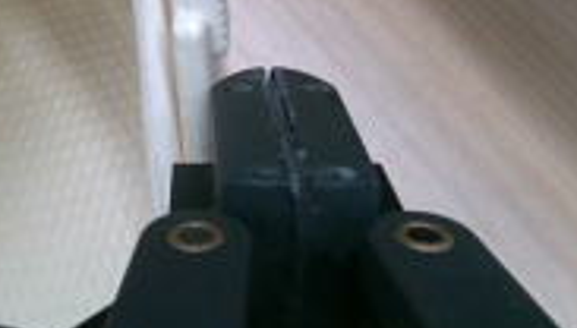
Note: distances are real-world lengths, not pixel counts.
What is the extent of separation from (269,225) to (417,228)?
16mm

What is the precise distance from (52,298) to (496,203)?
0.11 meters

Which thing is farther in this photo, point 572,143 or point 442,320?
point 572,143

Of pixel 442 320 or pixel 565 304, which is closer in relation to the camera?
pixel 442 320

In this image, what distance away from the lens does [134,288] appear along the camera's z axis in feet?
0.21

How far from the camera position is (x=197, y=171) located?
0.296 feet

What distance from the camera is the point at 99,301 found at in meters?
0.16

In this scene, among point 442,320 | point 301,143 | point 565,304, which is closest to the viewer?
point 442,320

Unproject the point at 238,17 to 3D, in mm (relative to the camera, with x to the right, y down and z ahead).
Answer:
(-14, -39, 182)

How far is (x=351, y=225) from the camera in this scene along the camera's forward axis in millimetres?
81

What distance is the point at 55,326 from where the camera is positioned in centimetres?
15.9

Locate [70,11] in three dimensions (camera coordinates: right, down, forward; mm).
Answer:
(-60, -42, 180)

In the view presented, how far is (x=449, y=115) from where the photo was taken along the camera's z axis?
177 millimetres

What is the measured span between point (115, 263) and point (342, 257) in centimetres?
9.6

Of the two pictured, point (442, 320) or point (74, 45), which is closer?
point (442, 320)

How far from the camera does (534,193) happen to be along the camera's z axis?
6.81 inches

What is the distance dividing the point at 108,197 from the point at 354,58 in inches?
2.84

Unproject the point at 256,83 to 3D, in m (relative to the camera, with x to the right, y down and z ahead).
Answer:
(-0.005, -0.013, 0.112)

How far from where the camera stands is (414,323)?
64mm

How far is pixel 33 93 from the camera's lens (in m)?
0.17

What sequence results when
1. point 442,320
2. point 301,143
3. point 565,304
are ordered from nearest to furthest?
1. point 442,320
2. point 301,143
3. point 565,304

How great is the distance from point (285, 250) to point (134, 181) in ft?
0.31
